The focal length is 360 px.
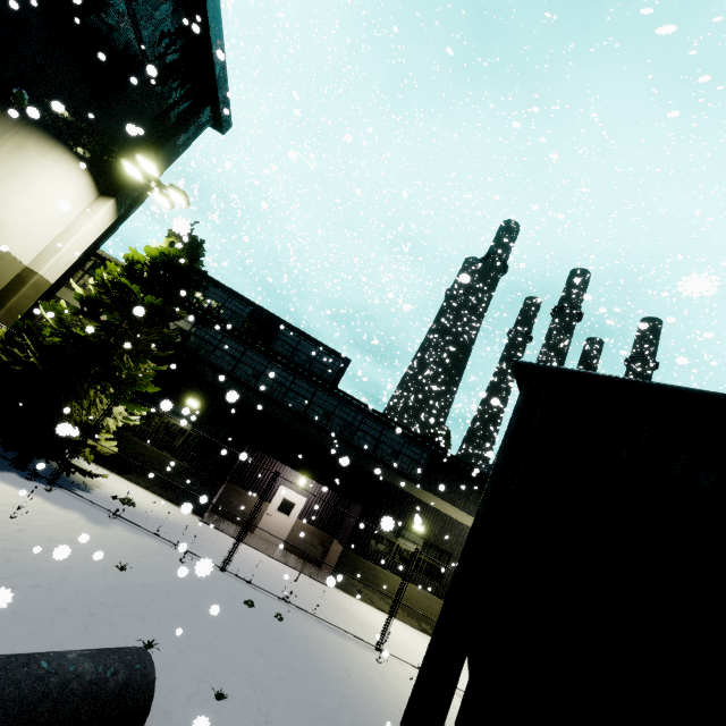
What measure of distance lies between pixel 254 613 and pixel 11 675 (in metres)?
6.48

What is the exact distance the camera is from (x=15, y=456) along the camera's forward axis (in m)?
10.5

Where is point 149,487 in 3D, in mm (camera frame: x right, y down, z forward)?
(-8804, 5114, 14945)

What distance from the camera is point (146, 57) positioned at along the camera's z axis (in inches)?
490

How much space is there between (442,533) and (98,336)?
16.6 m

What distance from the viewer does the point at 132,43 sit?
466 inches

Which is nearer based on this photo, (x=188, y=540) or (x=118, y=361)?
(x=188, y=540)

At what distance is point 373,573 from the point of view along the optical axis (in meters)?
16.3

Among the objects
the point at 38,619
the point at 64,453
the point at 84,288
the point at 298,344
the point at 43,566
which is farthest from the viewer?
the point at 298,344

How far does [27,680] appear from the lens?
11.8 feet

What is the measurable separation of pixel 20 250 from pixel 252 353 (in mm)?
8743

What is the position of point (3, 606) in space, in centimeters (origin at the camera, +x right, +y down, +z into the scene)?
(-258, 175, 261)

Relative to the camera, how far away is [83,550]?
7.64 m

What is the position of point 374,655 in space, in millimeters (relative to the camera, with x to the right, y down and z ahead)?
(349, 8569, 10648)

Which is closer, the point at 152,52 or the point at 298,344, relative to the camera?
the point at 152,52

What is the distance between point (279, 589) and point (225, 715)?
22.9 ft

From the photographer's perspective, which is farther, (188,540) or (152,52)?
(152,52)

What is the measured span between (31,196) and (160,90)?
6257mm

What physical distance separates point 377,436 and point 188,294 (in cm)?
1061

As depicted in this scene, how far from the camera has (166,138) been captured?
15.0 m

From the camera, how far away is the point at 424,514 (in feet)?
57.6

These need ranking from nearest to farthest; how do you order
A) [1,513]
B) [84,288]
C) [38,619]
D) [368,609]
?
[38,619] < [1,513] < [368,609] < [84,288]

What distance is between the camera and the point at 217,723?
5039mm
